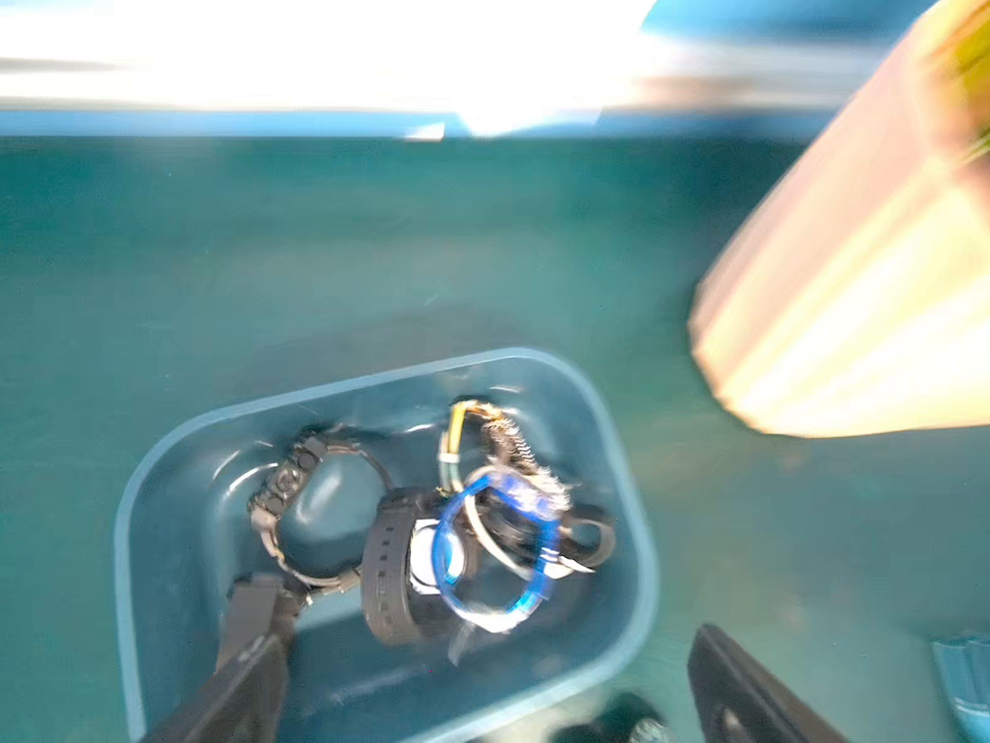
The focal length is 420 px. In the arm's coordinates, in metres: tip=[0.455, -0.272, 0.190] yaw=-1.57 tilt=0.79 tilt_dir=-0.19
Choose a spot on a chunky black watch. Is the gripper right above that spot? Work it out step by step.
Chunky black watch: at (393, 574)
Spot straight below the gripper: (439, 569)
Error right in the image ≈ -0.024 m
Error up in the image ≈ -0.002 m
Image right, in the arm's axes = (cos(yaw), sin(yaw)) = (cos(-1.57), sin(-1.57)) = (0.001, -1.000)
Image up, in the arm's axes = (-sin(yaw), cos(yaw)) = (1.000, 0.001)
Move = error right × image right + error up × image up = -0.024 × (0.001, -1.000) + (-0.002) × (1.000, 0.001) = (-0.002, 0.024) m
Target = tip + move = (0.455, -0.272) + (-0.002, 0.024) = (0.453, -0.248) m
Length of the move = √((-0.002)² + 0.024²) = 0.024 m
Lined up (within 0.02 m)? 0.024 ≥ 0.02, so no
